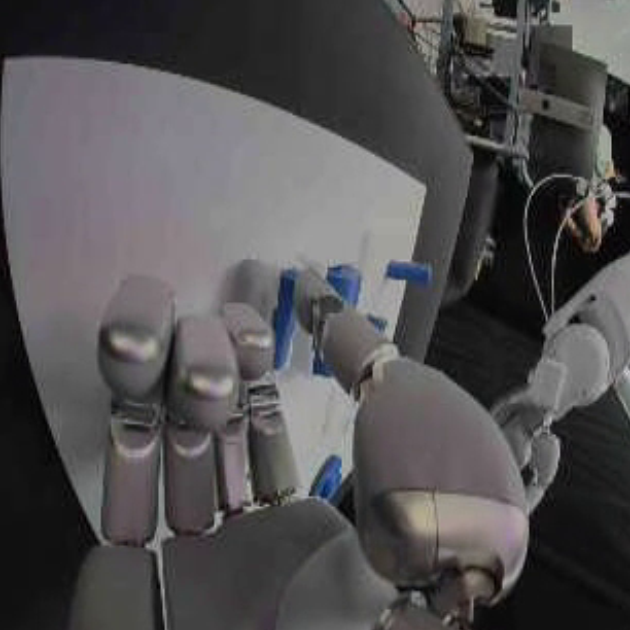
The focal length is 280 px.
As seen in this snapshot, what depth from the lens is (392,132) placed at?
8.81 inches

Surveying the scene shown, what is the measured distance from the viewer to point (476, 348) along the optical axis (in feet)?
6.986

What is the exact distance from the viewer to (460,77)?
100.5 centimetres

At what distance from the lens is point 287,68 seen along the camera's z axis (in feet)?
0.399

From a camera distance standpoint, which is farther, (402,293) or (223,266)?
(402,293)

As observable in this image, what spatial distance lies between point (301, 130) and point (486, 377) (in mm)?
2184

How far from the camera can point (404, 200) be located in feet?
0.909

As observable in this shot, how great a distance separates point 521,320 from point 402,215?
10.866 ft

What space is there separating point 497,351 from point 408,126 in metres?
2.521

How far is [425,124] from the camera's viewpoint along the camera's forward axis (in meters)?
0.277

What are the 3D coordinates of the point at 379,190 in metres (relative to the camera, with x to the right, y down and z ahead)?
(0.055, -0.084, 0.222)

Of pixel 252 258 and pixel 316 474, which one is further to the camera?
pixel 316 474

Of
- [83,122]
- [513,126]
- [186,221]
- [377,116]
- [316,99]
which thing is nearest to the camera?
[83,122]

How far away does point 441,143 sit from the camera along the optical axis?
0.340 m

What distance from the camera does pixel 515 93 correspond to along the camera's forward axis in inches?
34.83

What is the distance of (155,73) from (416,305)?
470 millimetres

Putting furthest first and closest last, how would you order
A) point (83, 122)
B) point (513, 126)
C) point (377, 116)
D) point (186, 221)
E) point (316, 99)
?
point (513, 126), point (377, 116), point (316, 99), point (186, 221), point (83, 122)

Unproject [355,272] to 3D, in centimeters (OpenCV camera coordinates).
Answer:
(2.6, -2.2, 17.6)

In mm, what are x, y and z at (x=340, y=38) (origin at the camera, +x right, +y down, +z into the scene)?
(17, -138, 141)

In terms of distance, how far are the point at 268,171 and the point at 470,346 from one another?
2426 mm

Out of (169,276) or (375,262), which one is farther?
(375,262)

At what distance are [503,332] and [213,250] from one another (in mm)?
3166

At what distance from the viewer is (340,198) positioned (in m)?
0.182
